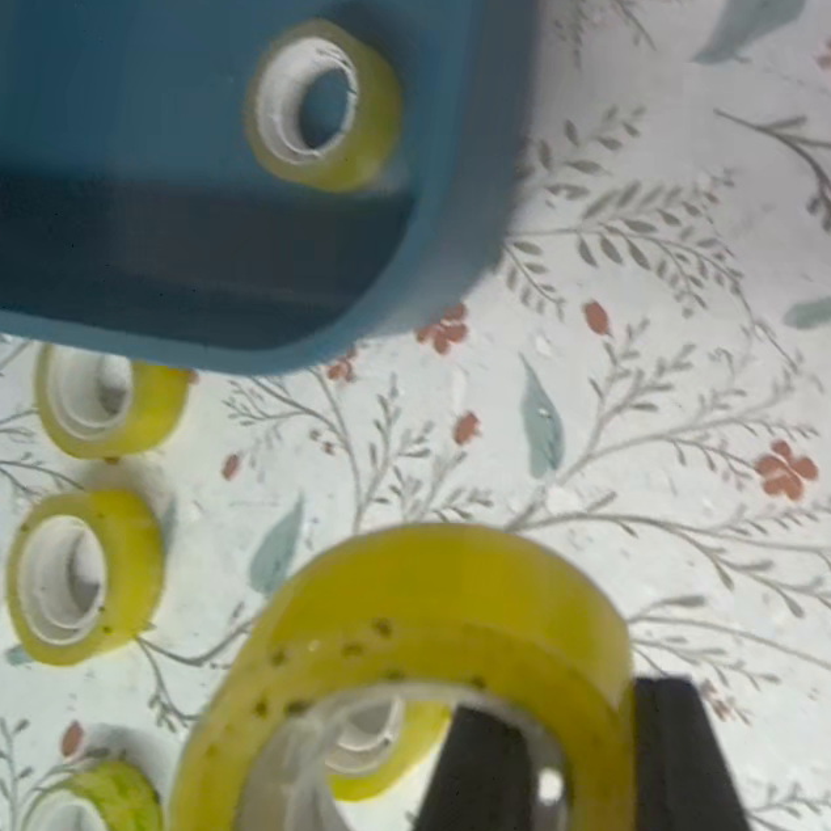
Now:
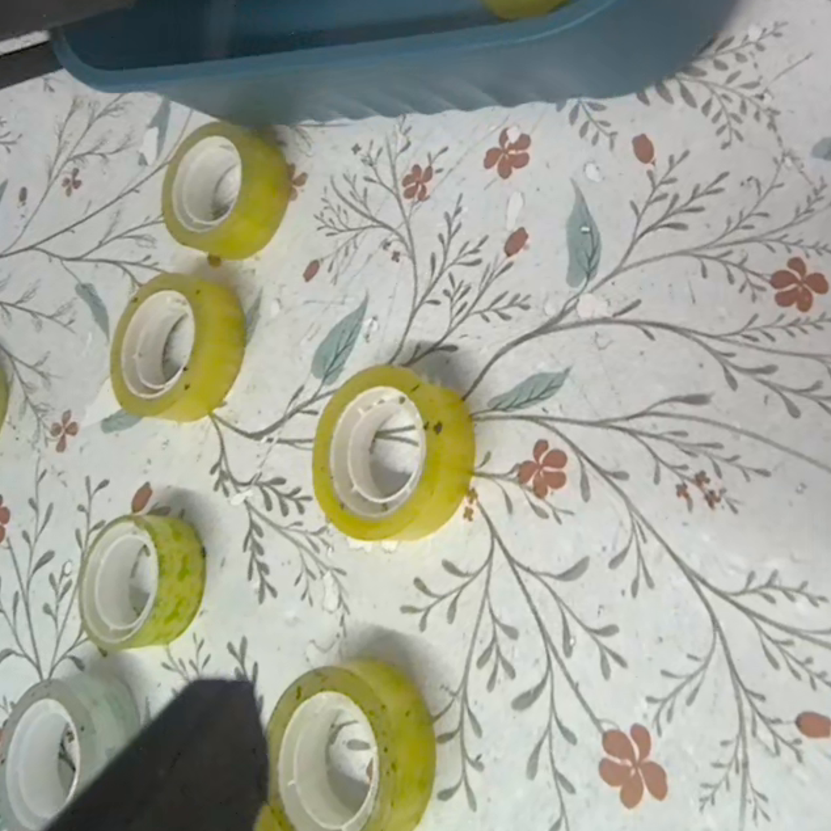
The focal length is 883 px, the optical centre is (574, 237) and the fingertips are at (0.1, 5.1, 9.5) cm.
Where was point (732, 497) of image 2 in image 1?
[741, 706]
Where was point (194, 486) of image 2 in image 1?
[133, 723]
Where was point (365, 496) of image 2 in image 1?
[342, 745]
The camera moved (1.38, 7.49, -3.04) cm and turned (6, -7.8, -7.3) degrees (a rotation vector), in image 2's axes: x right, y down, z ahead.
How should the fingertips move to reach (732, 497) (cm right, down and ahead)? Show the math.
Match in image 1: (741, 706)
Lens distortion: small
Without the rotation = (741, 706) rotated by (-6, 7.8, 7.3) degrees = (811, 878)
Shift in y = 878 - 497 = 381 px
Pixels from centre = 878 - 237 = 641 px
Depth = (focal length · move down - pixels from centre · move ahead) / shift = (883 · 7.49 - 641 · (-3.04)) / 381 = (6613.67 - (-1948.64)) / 381 = 8562.31 / 381 = 22.5 cm
Right of the camera ≈ 4.0 cm
Down from the camera ≈ 6.2 cm
From the fingertips = (right, down, depth) - fingertips = (4.0, 6.2, 22.5) - (0.1, 5.1, 9.5) = (3.9, 1.1, 13.0) cm
Between the fingers? no
